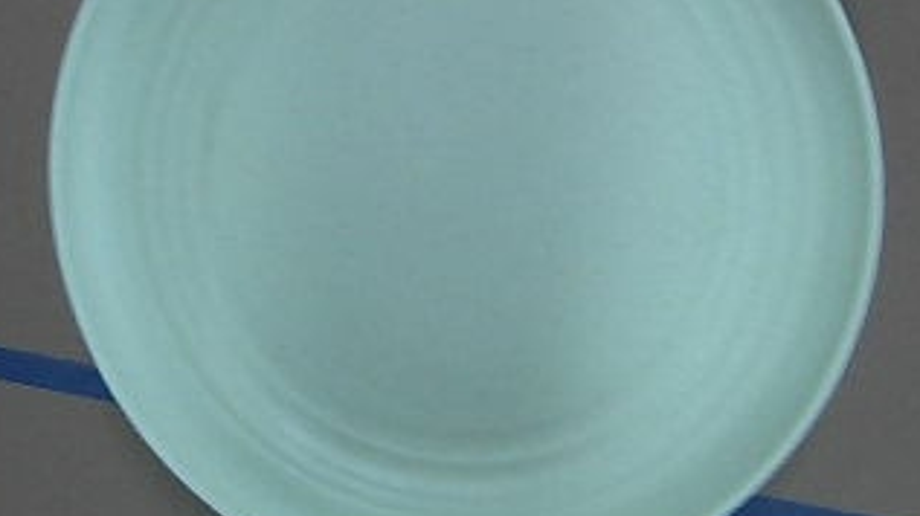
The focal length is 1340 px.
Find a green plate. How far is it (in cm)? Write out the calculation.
Location: (465, 143)
Edge pixels: (53, 179), (880, 179)
Size in the image = 880 - 53 = 827 px
True size ≈ 23.0 cm
Depth = focal length × true size / size in the image = 1340 × 23.0 / 827 = 37.3 cm
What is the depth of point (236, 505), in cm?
37.6
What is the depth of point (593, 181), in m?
0.389
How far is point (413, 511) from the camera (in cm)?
38.4
